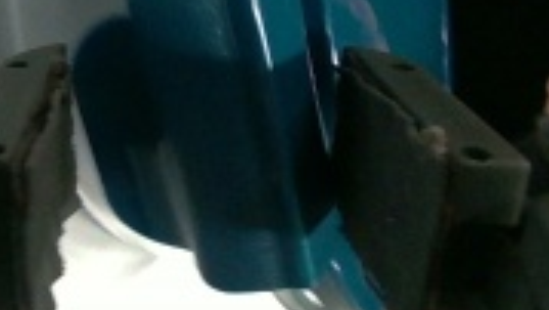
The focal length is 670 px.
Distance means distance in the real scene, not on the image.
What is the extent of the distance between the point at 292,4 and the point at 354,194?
27 millimetres

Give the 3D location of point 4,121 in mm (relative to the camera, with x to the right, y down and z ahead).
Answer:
(-31, -4, 73)

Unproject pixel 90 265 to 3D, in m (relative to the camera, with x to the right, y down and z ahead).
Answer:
(-0.044, 0.026, 0.158)

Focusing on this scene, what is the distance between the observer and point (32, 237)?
2.85 inches

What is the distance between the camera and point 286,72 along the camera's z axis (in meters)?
0.081

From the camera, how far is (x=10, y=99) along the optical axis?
0.079 m

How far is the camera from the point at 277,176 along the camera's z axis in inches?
3.26

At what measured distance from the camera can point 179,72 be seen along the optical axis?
0.250 ft

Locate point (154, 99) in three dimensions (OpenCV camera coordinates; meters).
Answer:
(-0.015, -0.007, 0.081)

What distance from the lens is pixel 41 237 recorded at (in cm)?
7.6

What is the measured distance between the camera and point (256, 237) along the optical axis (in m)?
0.086

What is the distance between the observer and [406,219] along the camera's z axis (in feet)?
0.261

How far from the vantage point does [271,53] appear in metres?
0.077
